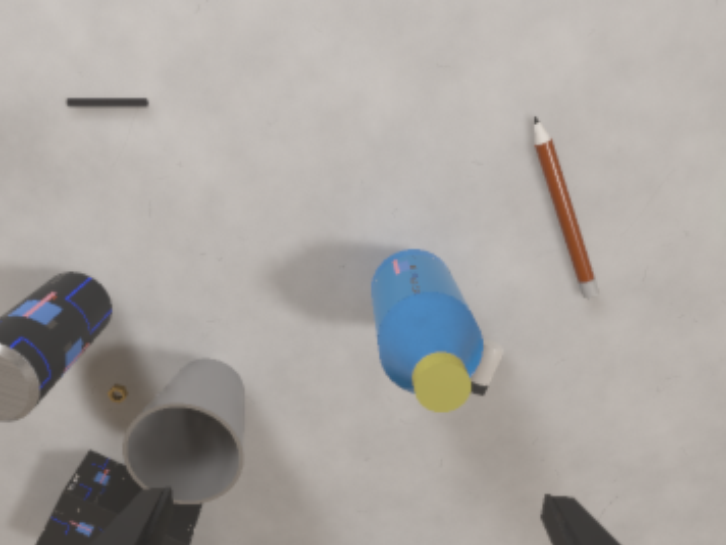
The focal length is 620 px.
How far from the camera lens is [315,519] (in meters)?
0.540

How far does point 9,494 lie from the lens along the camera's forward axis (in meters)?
0.521

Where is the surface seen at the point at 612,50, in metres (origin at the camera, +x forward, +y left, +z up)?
(0.429, -0.162, 0.143)

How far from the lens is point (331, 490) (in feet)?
1.740

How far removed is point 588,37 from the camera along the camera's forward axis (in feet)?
1.397

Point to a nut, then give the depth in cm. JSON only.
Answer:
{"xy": [121, 390], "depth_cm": 48.5}

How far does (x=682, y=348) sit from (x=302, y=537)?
360 mm

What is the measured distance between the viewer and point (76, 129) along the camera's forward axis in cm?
43.0

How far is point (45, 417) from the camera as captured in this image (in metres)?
0.498

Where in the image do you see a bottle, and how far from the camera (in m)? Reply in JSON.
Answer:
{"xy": [425, 329], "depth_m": 0.349}

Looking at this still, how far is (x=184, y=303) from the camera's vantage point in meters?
0.471

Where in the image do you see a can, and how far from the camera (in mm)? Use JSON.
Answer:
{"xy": [29, 348], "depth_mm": 350}

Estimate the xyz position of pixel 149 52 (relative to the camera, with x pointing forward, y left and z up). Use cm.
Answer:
(41.7, 14.2, 14.3)

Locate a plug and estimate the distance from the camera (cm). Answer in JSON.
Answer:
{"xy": [486, 366], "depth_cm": 47.7}

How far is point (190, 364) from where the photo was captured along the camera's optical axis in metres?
0.478

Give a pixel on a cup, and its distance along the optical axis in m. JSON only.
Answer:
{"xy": [190, 435], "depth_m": 0.478}

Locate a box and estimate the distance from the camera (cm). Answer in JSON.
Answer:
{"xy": [92, 511], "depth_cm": 46.2}
